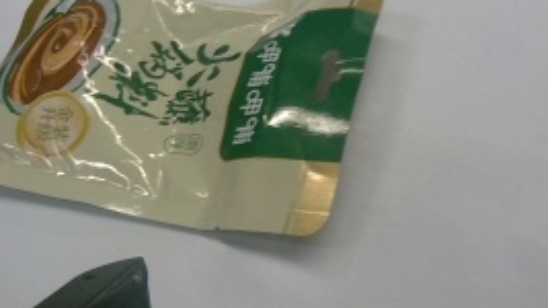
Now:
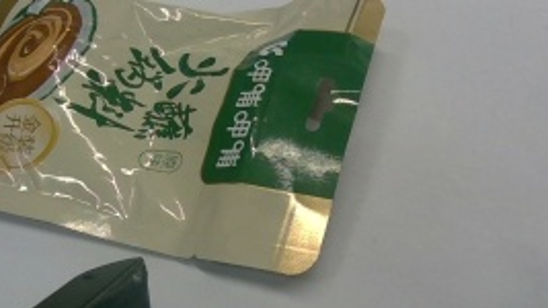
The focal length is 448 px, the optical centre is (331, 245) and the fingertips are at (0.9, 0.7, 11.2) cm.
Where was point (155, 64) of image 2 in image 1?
[175, 56]
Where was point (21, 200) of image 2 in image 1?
[59, 184]
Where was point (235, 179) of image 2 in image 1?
[250, 154]
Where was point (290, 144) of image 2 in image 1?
[299, 114]
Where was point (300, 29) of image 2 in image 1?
[307, 11]
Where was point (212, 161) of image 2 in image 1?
[229, 139]
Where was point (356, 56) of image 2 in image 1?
[359, 28]
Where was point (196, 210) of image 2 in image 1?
[216, 186]
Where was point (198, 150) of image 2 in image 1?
[216, 131]
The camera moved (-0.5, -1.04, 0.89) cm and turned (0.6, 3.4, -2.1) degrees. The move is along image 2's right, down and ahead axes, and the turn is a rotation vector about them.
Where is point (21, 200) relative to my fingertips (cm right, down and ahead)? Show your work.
Match in image 1: (59, 184)
Lens distortion: small
Without the rotation = (59, 184) rotated by (-0.6, -3.4, 2.1) degrees = (24, 176)
Disparity in y = 176 − 200 = -24 px
Pixels from centre = 176 − 245 = -69 px
Depth = (focal length × move down − pixels from centre × move ahead) / disparity = (448 × (-1.04) − (-69) × 0.89) / (-24) = (-465.92 − (-61.41)) / (-24) = -404.51 / (-24) = 16.9 cm
Right of the camera = (x − centre x) × depth / focal length = (21 − 331) × 16.9 / 448 = -11.7 cm
Down from the camera = (y − centre y) × depth / focal length = (200 − 245) × 16.9 / 448 = -1.7 cm
Offset = (right, down, depth) − fingertips = (-11.7, -1.7, 16.9) − (0.9, 0.7, 11.2) = (-12.6, -2.4, 5.7) cm
Between the fingers? no
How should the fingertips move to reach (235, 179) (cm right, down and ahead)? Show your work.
Match in image 1: (250, 154)
Lens distortion: small
Without the rotation = (250, 154) rotated by (-0.6, -3.4, 2.1) degrees = (226, 154)
Disparity in y = 154 − 179 = -25 px
Pixels from centre = 154 − 245 = -91 px
Depth = (focal length × move down − pixels from centre × move ahead) / disparity = (448 × (-1.04) − (-91) × 0.89) / (-25) = (-465.92 − (-80.99)) / (-25) = -384.93 / (-25) = 15.4 cm
Right of the camera = (x − centre x) × depth / focal length = (235 − 331) × 15.4 / 448 = -3.3 cm
Down from the camera = (y − centre y) × depth / focal length = (179 − 245) × 15.4 / 448 = -2.3 cm
Offset = (right, down, depth) − fingertips = (-3.3, -2.3, 15.4) − (0.9, 0.7, 11.2) = (-4.2, -3.0, 4.2) cm
Between the fingers? no
